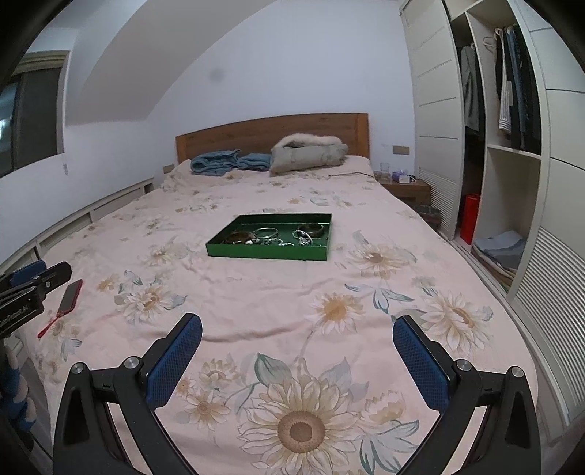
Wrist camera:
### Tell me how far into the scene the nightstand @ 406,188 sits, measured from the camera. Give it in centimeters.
Around 158.7 cm.

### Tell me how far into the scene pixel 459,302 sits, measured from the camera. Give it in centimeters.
Around 30.5 cm.

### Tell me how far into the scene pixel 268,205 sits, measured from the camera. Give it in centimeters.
Around 89.4 cm.

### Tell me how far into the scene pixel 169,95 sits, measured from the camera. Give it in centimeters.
Around 169.3 cm.

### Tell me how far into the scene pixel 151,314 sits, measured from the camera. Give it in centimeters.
Around 34.4 cm.

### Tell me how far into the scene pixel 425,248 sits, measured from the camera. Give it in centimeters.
Around 48.5 cm.

